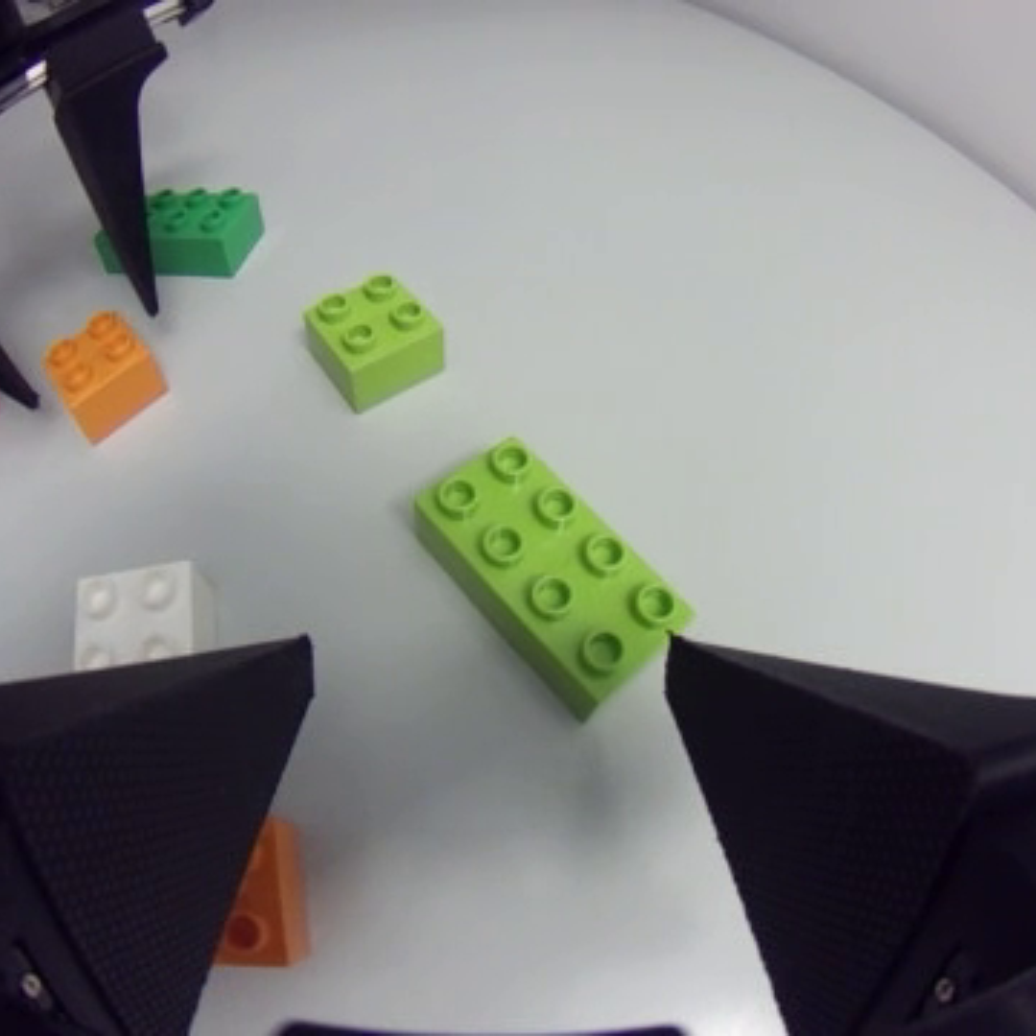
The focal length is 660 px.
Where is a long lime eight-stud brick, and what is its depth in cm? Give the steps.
Pixel: (553, 571)
Endpoints: (455, 467), (641, 671)
Size in the image = sqrt((641 - 455)**2 + (671 - 467)**2) = 276 px
Actual size ~ 6.3 cm
Depth = focal length * actual size / size in the image = 660 * 6.3 / 276 = 15.1 cm
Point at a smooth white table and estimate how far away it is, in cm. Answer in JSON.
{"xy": [899, 346], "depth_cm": 22.5}
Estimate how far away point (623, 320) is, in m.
0.218
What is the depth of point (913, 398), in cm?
20.9
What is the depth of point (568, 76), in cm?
34.9
